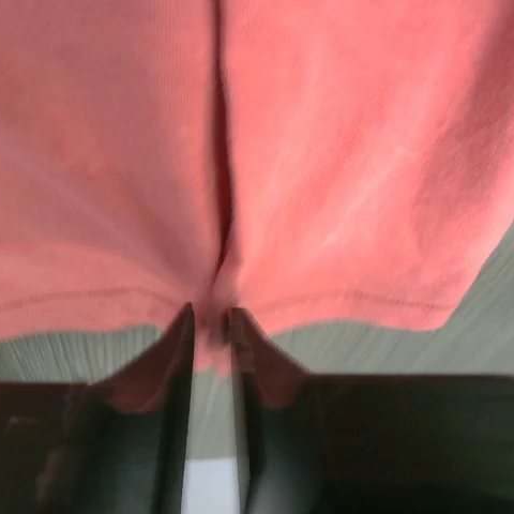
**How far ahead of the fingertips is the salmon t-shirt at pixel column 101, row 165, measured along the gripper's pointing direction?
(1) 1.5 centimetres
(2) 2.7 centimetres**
1

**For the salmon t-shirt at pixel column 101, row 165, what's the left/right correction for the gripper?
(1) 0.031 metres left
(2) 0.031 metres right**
1

